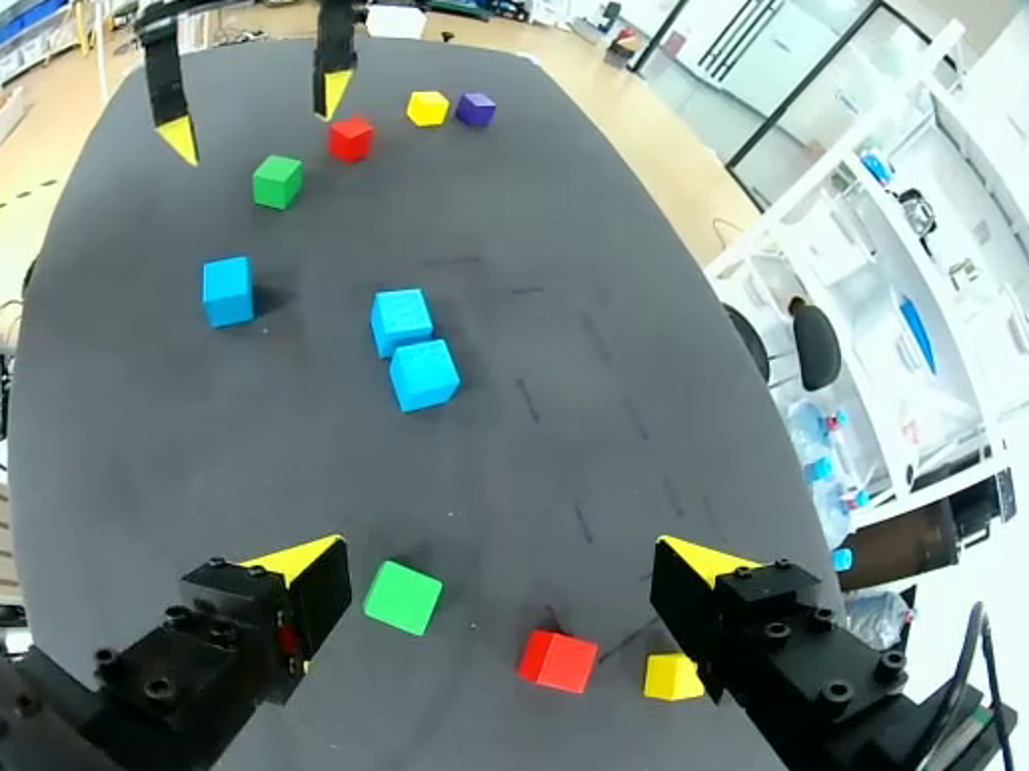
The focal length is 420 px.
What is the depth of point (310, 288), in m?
0.256
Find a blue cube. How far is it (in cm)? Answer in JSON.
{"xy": [226, 278], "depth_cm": 20.4}
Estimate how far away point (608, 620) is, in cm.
24.3
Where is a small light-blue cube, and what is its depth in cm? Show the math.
Location: (398, 314)
Edges: (372, 328), (426, 312)
Span in pixels = √((426 − 372)² + (328 − 312)²) = 56 px
Real span ≈ 3.4 cm
Depth = focal length × real span ÷ span in pixels = 420 × 3.4 ÷ 56 = 25.5 cm
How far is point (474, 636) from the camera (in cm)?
21.0
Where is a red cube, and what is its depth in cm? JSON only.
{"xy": [558, 660], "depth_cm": 19.1}
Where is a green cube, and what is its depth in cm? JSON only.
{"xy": [404, 594], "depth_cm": 18.0}
